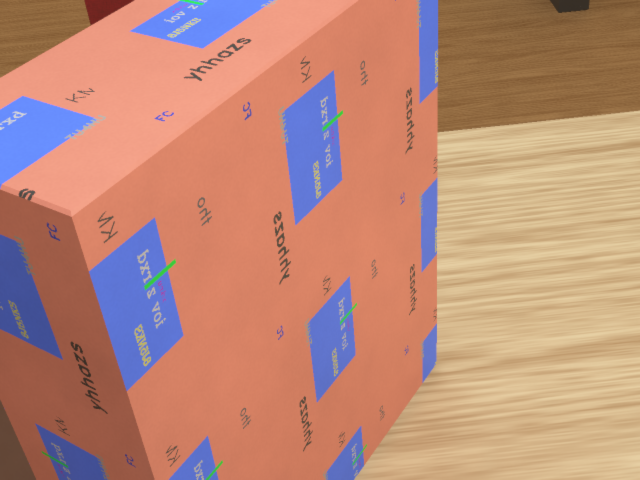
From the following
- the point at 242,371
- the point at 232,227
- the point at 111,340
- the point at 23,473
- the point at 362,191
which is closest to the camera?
the point at 111,340

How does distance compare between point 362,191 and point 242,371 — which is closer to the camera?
point 242,371

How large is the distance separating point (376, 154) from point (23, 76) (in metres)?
0.11

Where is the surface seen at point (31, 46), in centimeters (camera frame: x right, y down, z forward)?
(-79.4, -53.3, 244.9)

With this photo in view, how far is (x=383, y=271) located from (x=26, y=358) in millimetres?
133

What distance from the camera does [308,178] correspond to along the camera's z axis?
0.25 m

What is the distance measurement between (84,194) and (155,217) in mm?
22

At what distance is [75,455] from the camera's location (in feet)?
0.83

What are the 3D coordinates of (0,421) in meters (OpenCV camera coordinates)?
(-0.141, 0.080, 0.392)

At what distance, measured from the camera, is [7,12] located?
8.688 ft

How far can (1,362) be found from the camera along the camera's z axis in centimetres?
24.3

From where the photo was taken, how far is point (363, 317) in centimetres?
31.4

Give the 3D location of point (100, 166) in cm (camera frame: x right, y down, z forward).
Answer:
(-4.7, -1.6, 19.0)

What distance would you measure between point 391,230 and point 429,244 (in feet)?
0.13

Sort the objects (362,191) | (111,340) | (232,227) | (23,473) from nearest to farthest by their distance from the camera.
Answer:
1. (111,340)
2. (232,227)
3. (362,191)
4. (23,473)

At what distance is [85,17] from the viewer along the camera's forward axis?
2574mm

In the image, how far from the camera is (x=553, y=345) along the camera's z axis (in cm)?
40.3

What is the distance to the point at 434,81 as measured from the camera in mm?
308

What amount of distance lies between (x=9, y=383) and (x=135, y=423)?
0.172 ft

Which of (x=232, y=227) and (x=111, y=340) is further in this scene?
(x=232, y=227)

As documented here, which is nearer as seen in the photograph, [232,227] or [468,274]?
[232,227]

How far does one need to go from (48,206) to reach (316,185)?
95 mm

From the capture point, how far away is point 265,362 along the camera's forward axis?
26.3 cm
